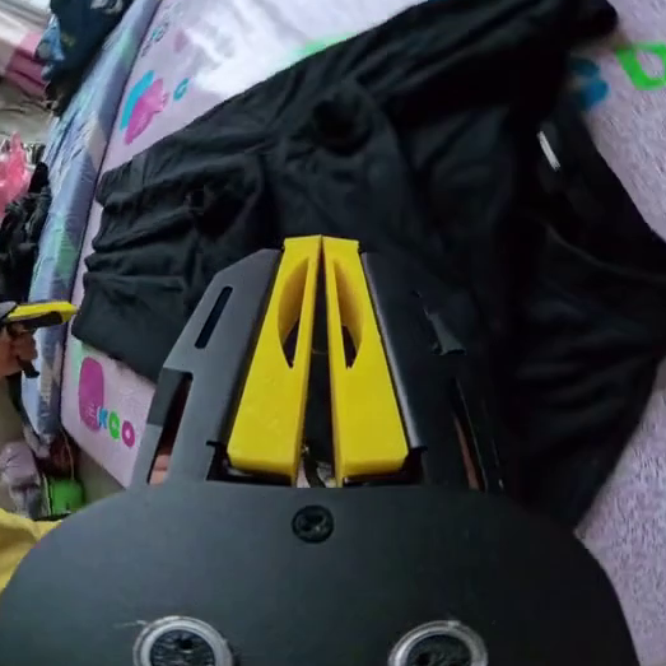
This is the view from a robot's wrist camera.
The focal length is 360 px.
Taking the spot at pixel (581, 294) as the reference, how far behind it is the spot at pixel (279, 70) in depth? Answer in a sentence.
Answer: Subtracting the depth of the spot at pixel (581, 294) from that of the spot at pixel (279, 70) gives 15.4 centimeters.
Taking the spot at pixel (195, 409) as the reference, how far behind it is the spot at pixel (299, 171) in depth? Answer in a sentence.
Answer: Subtracting the depth of the spot at pixel (195, 409) from that of the spot at pixel (299, 171) gives 19.5 centimeters.
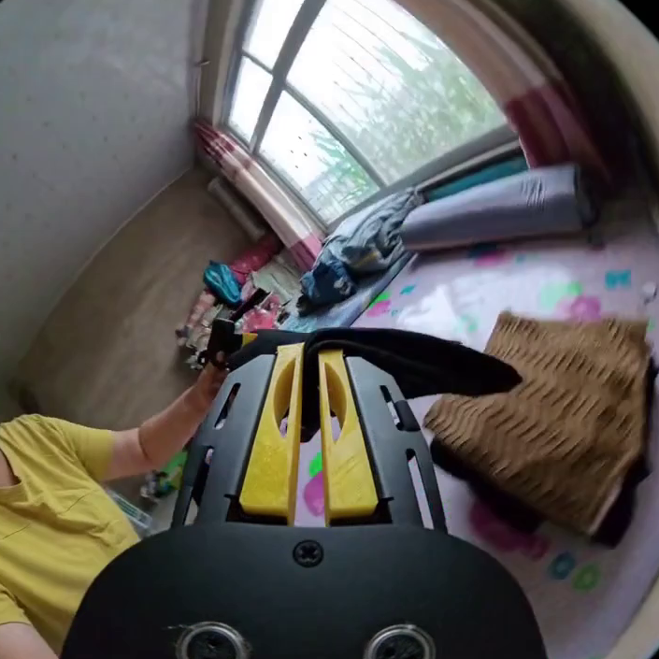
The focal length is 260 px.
Taking the spot at pixel (365, 310) as the reference, how far behind it is the spot at pixel (93, 295) in depth? Answer in a sentence.
Answer: Subtracting the depth of the spot at pixel (365, 310) from that of the spot at pixel (93, 295) gives 96.0 centimeters.
Taking the spot at pixel (481, 142) as the reference, how far behind it is the spot at pixel (212, 144) in depth? Answer in a sentence.
Answer: Subtracting the depth of the spot at pixel (481, 142) from that of the spot at pixel (212, 144) gives 92.7 centimeters.
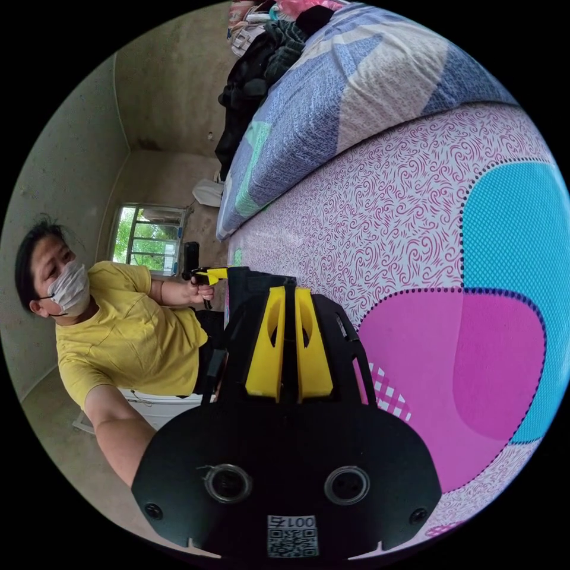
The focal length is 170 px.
Taking the spot at pixel (291, 154) as the reference, how far behind it is the spot at pixel (250, 209) in depth? Answer in a sentence.
Answer: Subtracting the depth of the spot at pixel (291, 154) from that of the spot at pixel (250, 209) gives 17.2 centimeters.
Taking the spot at pixel (279, 168) as the reference, how far behind it is the spot at pixel (198, 160) in depth? Answer in a sentence.
Answer: Subtracting the depth of the spot at pixel (279, 168) from that of the spot at pixel (198, 160) gives 213.0 centimeters.
